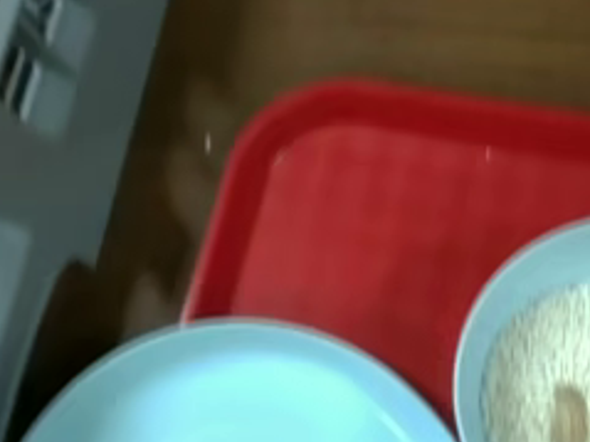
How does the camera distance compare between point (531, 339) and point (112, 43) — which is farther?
point (112, 43)

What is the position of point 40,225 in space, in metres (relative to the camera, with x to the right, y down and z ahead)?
(-0.099, 0.002, 0.309)

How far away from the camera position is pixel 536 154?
1.092 feet

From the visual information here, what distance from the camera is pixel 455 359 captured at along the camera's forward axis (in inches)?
12.37

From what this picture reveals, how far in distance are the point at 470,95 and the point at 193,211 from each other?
0.426 feet

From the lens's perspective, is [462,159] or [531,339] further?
[462,159]

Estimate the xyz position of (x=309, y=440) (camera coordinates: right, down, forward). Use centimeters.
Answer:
(0.6, 8.6, 31.1)

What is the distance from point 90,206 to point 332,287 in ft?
0.358

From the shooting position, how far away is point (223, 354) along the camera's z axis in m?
0.317

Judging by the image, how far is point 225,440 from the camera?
0.315 m

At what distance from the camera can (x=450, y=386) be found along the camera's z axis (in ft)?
1.023

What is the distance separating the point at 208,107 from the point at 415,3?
10.5 cm

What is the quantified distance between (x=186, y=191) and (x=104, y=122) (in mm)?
46

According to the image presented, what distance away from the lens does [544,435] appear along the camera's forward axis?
0.294 meters

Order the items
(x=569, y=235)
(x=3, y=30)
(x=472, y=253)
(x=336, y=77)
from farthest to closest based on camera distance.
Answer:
(x=336, y=77), (x=472, y=253), (x=569, y=235), (x=3, y=30)

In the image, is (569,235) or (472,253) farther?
(472,253)

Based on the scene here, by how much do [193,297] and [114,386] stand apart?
0.047 m

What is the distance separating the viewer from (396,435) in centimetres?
30.6

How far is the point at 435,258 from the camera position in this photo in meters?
0.327

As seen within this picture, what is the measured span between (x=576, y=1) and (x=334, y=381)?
0.195 meters

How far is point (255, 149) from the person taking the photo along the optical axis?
1.125 feet

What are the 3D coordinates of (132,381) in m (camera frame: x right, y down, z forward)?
(-0.064, 0.063, 0.309)

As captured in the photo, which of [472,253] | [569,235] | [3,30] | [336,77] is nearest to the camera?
[3,30]
